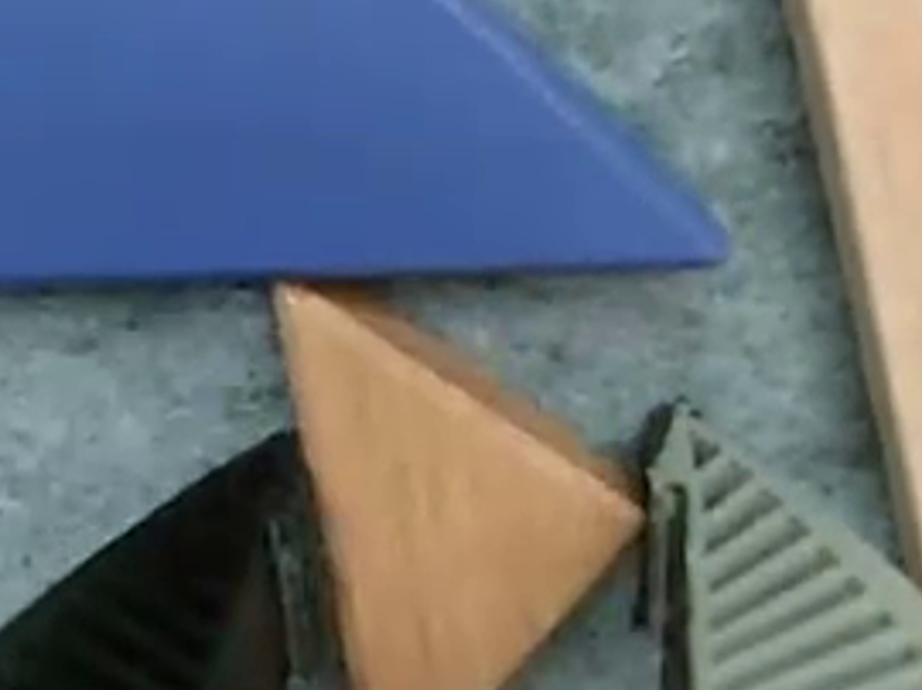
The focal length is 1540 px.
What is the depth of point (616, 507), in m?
0.111
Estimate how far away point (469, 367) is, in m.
0.115
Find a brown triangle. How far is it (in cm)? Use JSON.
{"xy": [445, 541], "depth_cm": 11.1}
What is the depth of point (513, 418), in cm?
11.1
